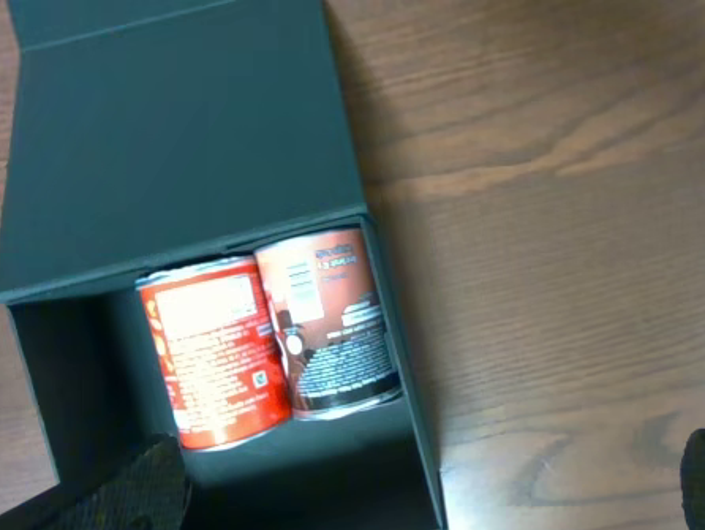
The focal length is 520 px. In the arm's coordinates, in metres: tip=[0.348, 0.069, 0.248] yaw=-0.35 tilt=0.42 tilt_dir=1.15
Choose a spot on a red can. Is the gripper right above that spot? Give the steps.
Red can: pixel (203, 301)
Where the gripper would land: (414, 331)
Gap right in the image ≈ -0.117 m
Gap up in the image ≈ 0.022 m
Image right, in the arm's axes = (cos(yaw), sin(yaw)) = (cos(-0.35), sin(-0.35)) = (0.939, -0.343)
Image up, in the arm's axes = (-sin(yaw), cos(yaw)) = (0.343, 0.939)
Move = gap right × image right + gap up × image up = -0.117 × (0.939, -0.343) + 0.022 × (0.343, 0.939) = (-0.102, 0.061) m
New position = tip + move = (0.348, 0.069) + (-0.102, 0.061) = (0.246, 0.130) m
Length of the move = √((-0.102)² + 0.061²) = 0.119 m
Lined up (within 0.02 m)? 0.119 ≥ 0.02, so no
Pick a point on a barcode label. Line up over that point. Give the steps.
Barcode label: pixel (305, 295)
Where the gripper would land: (414, 331)
Gap right in the image ≈ -0.061 m
Gap up in the image ≈ 0.027 m
Image right, in the arm's axes = (cos(yaw), sin(yaw)) = (cos(-0.35), sin(-0.35)) = (0.939, -0.343)
Image up, in the arm's axes = (-sin(yaw), cos(yaw)) = (0.343, 0.939)
Move = gap right × image right + gap up × image up = -0.061 × (0.939, -0.343) + 0.027 × (0.343, 0.939) = (-0.048, 0.046) m
New position = tip + move = (0.348, 0.069) + (-0.048, 0.046) = (0.300, 0.115) m
Length of the move = √((-0.048)² + 0.046²) = 0.066 m
Lined up before moving (within 0.02 m)? 0.066 ≥ 0.02, so no
